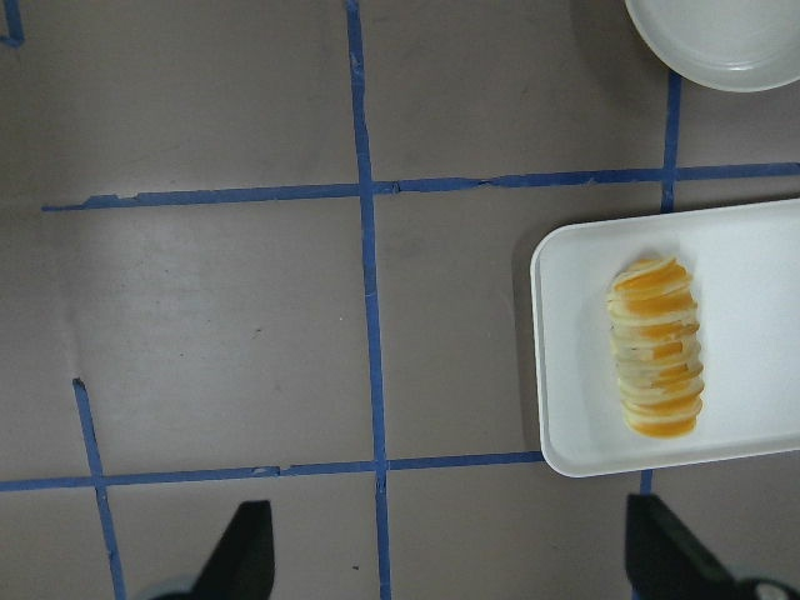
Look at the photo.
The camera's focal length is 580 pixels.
- the plate seen at x=740, y=250 left or right of hand: Right.
- the plate seen at x=740, y=250 approach depth from the fingertips: 0.317 metres.
